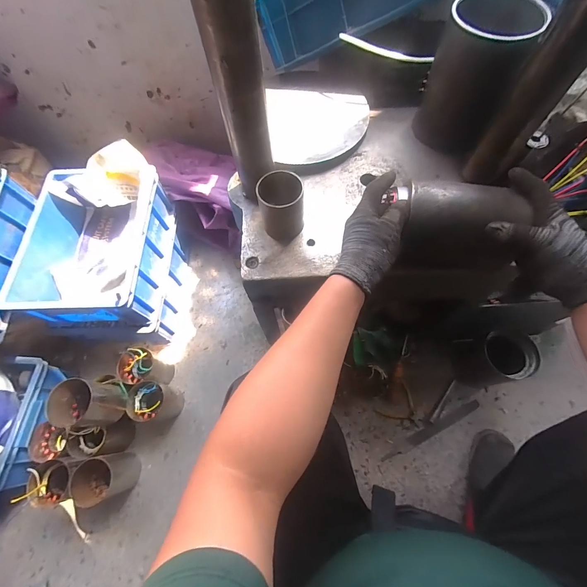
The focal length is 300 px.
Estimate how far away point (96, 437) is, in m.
0.701
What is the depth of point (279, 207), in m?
0.448
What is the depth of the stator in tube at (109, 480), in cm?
71.6
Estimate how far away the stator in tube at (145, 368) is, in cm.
81.7
